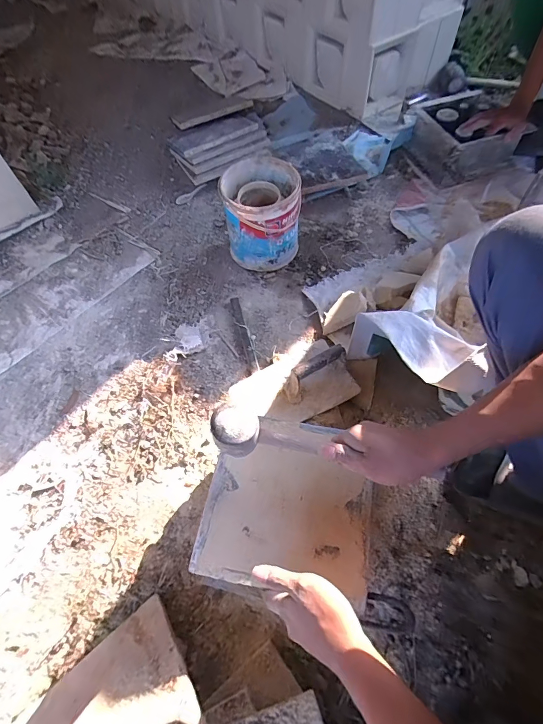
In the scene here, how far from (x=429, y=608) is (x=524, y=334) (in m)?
0.43

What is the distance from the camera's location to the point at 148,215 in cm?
103.3

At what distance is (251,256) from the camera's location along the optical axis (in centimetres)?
86.7

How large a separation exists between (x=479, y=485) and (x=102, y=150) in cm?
144.6

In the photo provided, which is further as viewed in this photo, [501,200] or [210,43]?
[210,43]

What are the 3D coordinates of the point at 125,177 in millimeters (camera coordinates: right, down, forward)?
(-463, -586, 1139)

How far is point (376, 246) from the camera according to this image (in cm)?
95.8

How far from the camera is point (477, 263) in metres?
0.43

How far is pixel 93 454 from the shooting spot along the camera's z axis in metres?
0.69

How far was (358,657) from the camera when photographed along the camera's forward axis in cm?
32.0

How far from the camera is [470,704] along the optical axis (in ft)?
1.59

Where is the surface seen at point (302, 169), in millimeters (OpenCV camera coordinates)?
(89, -554, 1032)

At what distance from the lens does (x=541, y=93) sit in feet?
4.05

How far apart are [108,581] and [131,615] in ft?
0.22

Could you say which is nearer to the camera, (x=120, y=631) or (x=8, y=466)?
(x=120, y=631)

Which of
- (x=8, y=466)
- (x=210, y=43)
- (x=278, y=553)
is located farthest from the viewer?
(x=210, y=43)

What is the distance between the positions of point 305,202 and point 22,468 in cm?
93.4

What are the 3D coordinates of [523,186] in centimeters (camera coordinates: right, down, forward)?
(73.9, -51.5, 105.3)

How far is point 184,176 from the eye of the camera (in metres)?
1.10

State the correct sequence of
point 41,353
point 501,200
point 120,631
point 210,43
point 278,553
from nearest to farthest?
1. point 278,553
2. point 120,631
3. point 41,353
4. point 501,200
5. point 210,43

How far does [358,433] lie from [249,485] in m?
0.18

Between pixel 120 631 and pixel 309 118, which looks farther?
pixel 309 118

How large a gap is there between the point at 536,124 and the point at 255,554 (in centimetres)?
129.9
